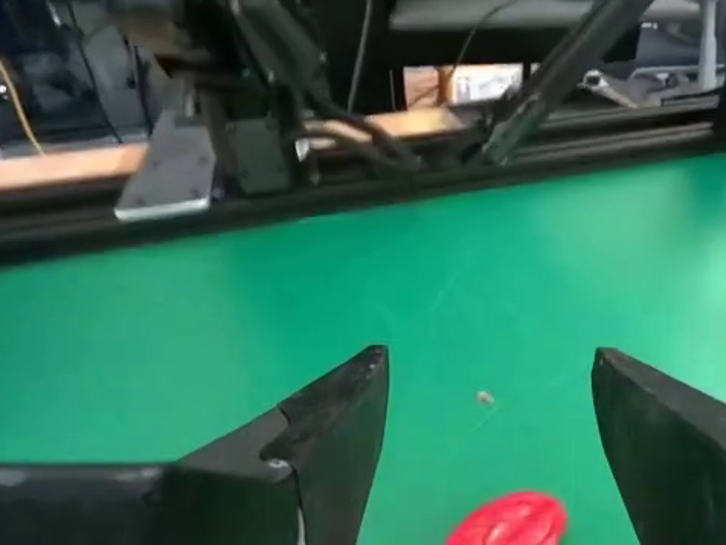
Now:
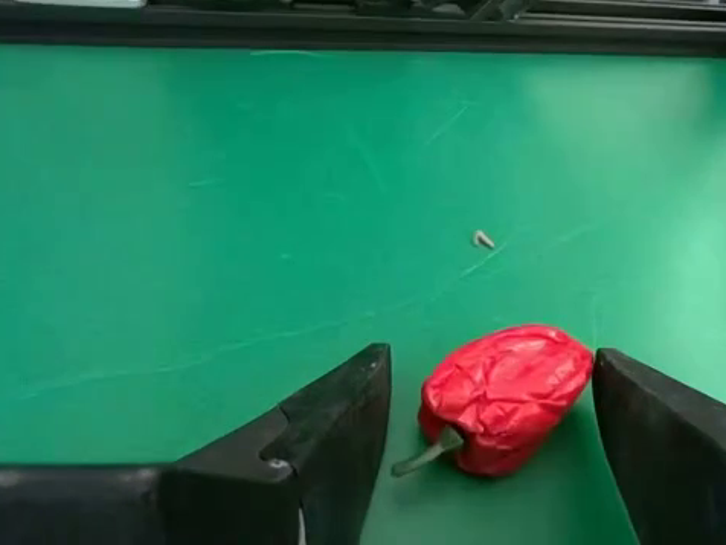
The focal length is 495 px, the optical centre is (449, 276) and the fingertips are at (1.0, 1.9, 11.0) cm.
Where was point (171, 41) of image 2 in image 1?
[233, 226]
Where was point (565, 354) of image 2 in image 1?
[544, 516]
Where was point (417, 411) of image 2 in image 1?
out of view
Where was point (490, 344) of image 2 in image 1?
[490, 513]
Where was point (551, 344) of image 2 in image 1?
[535, 510]
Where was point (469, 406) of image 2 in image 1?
out of view
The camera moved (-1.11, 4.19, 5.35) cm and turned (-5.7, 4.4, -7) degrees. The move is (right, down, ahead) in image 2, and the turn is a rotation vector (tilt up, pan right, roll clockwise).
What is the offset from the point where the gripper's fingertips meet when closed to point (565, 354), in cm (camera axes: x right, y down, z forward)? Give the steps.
Same point in image 1: (544, 516)
Lens distortion: small
Corrected for the turn = (544, 516) rotated by (5.7, -4.4, 7) degrees = (477, 463)
Parallax in y = 463 - 354 = 109 px
Pixels from centre = 463 - 276 = 187 px
Depth = (focal length · move down - pixels from centre · move ahead) / parallax = (495 · 4.19 - 187 · 5.35) / 109 = (2074.05 - 1000.45) / 109 = 1073.6 / 109 = 9.8 cm
Right of the camera = (x - centre x) · depth / focal length = (565 - 449) · 9.8 / 495 = 2.3 cm
Down from the camera = (y - centre y) · depth / focal length = (354 - 276) · 9.8 / 495 = 1.5 cm
From the fingertips = (right, down, depth) - fingertips = (2.3, 1.5, 9.8) - (1.0, 1.9, 11.0) = (1.3, -0.4, -1.2) cm
Between the fingers? yes
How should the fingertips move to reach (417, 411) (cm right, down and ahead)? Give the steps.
Same point in image 1: out of view, so can't triangulate
Depth ≈ 11.1 cm
Right of the camera = (x - centre x) · depth / focal length = (417 - 449) · 11.1 / 495 = -0.7 cm
Down from the camera = (y - centre y) · depth / focal length = (411 - 276) · 11.1 / 495 = 3.0 cm
From the fingertips = (right, down, depth) - fingertips = (-0.7, 3.0, 11.1) - (1.0, 1.9, 11.0) = (-1.7, 1.1, 0.1) cm
Between the fingers? maybe
